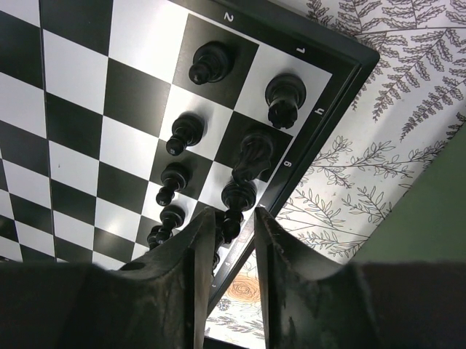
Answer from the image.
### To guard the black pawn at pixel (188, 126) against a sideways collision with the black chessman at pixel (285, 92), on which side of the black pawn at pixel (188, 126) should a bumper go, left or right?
right

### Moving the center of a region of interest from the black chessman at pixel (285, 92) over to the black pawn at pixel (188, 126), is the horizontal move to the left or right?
left

